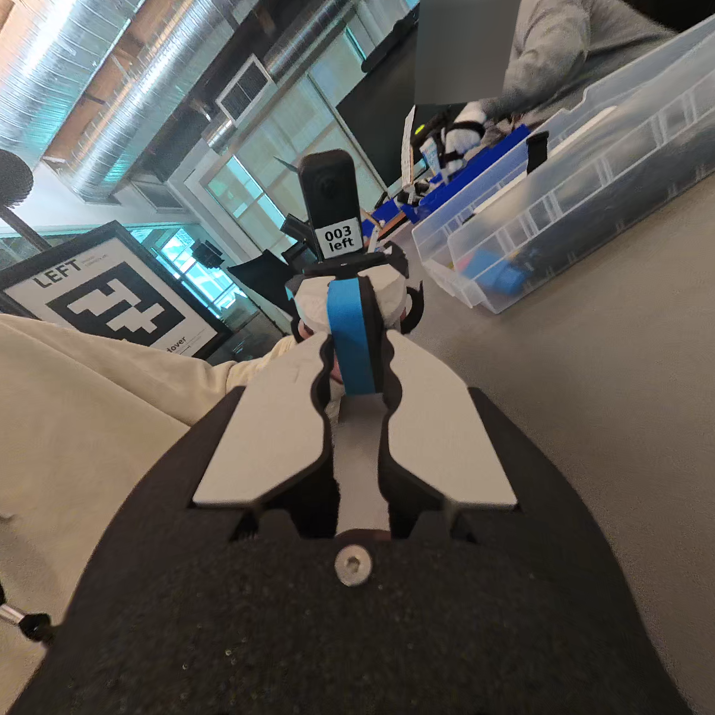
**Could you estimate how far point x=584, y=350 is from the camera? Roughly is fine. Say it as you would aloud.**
Eight inches

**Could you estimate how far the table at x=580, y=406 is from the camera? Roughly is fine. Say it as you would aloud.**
Seven inches

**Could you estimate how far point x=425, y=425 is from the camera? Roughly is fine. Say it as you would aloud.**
Three inches

